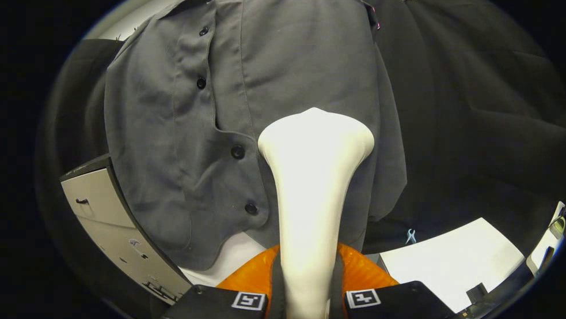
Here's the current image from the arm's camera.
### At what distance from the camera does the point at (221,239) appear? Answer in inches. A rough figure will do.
The distance between the lens and the point at (221,239) is 9 inches.

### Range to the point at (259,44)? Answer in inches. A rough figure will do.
The depth of the point at (259,44) is 8 inches.

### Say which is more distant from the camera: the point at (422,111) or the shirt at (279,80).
Of the two, the point at (422,111) and the shirt at (279,80), the farther is the point at (422,111).

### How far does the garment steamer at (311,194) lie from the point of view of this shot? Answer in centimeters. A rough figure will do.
The garment steamer at (311,194) has a depth from the camera of 12 centimeters.

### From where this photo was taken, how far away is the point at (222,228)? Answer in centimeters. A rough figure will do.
The range from the camera to the point at (222,228) is 23 centimeters.

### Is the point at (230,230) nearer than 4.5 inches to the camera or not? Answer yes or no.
no

